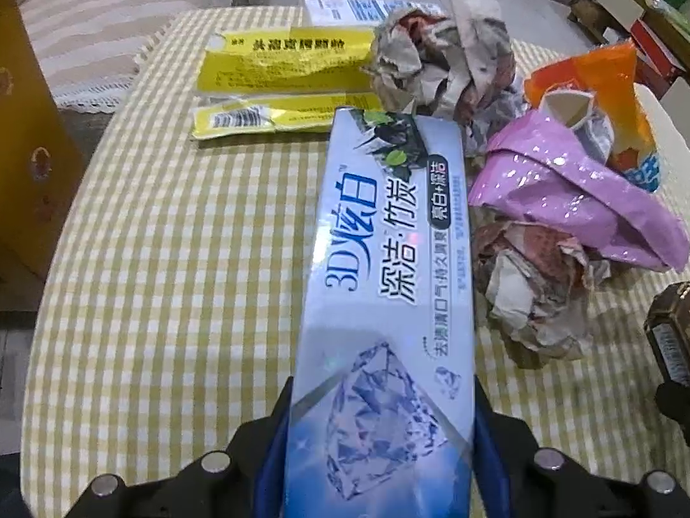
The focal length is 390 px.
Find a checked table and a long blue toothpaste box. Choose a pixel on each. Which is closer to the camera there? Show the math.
Checked table: at (164, 294), depth ≈ 16.0 cm
Long blue toothpaste box: at (386, 281), depth ≈ 10.7 cm
Compare the depths: 10.7 < 16.0
Closer: long blue toothpaste box
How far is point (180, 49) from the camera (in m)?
0.24
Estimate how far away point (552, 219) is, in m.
0.15
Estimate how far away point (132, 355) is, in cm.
14.5
